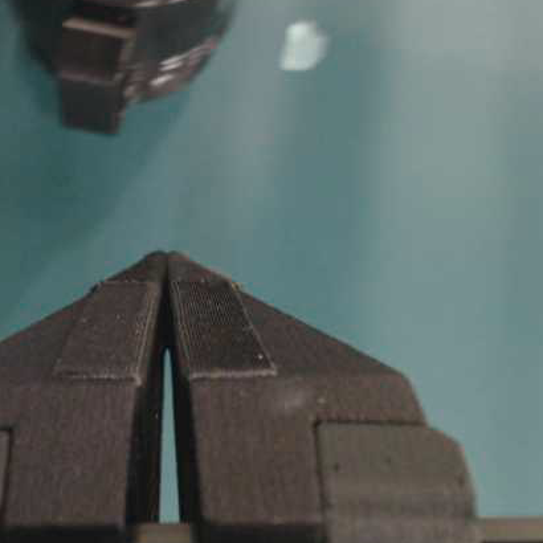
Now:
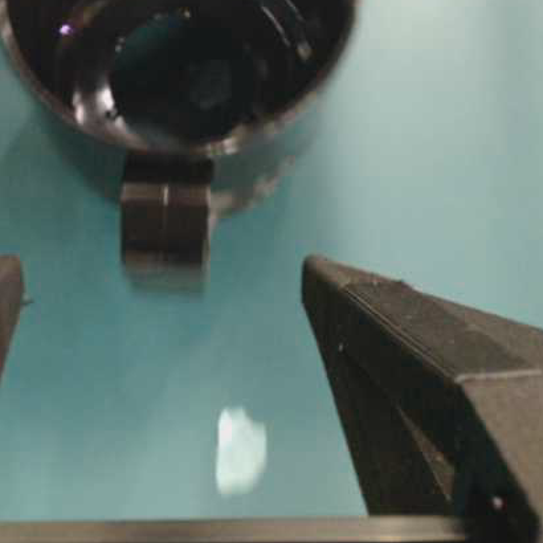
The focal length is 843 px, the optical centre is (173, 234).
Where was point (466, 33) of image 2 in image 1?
out of view
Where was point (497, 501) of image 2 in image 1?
on the gripper
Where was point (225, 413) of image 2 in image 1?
[297, 26]
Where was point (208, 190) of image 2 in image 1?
moved
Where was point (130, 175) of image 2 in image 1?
moved
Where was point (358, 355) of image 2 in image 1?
on the gripper
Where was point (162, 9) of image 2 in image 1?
out of view
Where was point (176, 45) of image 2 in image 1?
out of view
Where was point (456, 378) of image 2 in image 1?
on the gripper
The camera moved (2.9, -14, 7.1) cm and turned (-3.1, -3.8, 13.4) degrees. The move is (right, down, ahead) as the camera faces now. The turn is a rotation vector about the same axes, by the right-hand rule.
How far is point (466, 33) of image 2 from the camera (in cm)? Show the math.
In image 1: out of view, so can't triangulate
Depth: about 22.9 cm
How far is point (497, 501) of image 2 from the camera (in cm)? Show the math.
In image 1: it moves with the camera, so can't triangulate
Depth: about 9.1 cm
